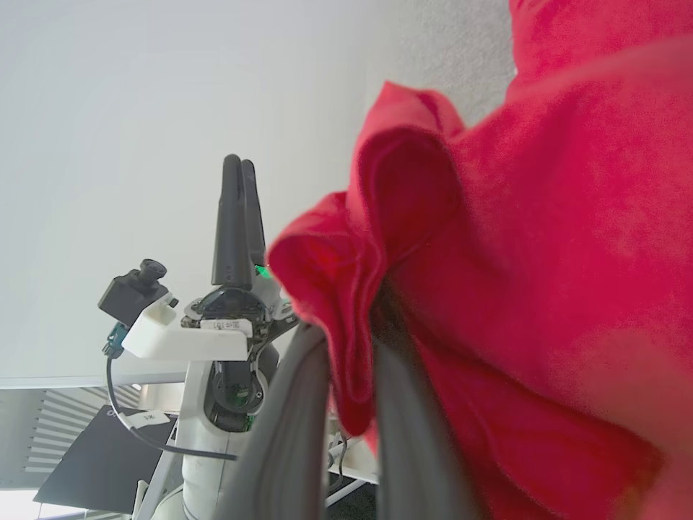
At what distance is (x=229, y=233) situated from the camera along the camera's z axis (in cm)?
22.9

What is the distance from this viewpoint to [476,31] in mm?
197

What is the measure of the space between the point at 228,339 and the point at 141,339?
2.27 inches

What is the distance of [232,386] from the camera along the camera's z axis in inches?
10.16

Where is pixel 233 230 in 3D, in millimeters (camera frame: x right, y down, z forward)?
(-73, -19, 229)

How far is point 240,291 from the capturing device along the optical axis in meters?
0.230

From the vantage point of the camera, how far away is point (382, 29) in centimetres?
39.1

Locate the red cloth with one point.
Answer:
(574, 216)

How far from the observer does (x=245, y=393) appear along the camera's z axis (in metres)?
0.260

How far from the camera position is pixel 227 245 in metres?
0.229

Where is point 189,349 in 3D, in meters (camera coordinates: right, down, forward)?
(-0.095, 0.054, 0.214)

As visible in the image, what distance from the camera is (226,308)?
0.227 m
